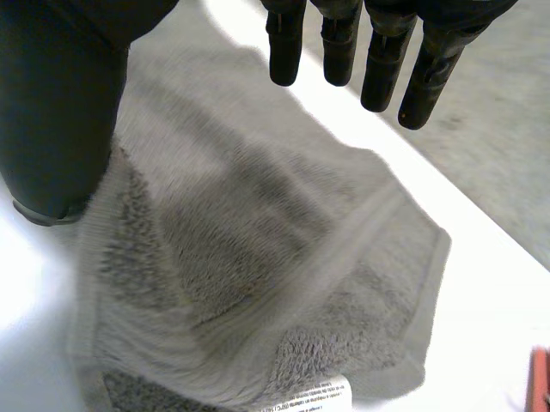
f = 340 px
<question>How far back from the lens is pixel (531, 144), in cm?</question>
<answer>Roughly 51.3 cm from the viewpoint.</answer>
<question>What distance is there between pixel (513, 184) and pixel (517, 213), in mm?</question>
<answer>My estimate is 48 mm.</answer>
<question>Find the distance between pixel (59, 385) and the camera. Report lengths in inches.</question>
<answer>Approximately 4.8 in.</answer>
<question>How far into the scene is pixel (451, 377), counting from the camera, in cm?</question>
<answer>Pixel (451, 377) sits about 23.6 cm away.</answer>
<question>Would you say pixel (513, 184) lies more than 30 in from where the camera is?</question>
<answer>no</answer>
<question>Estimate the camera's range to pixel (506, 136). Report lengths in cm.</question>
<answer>Close to 52.8 cm.</answer>
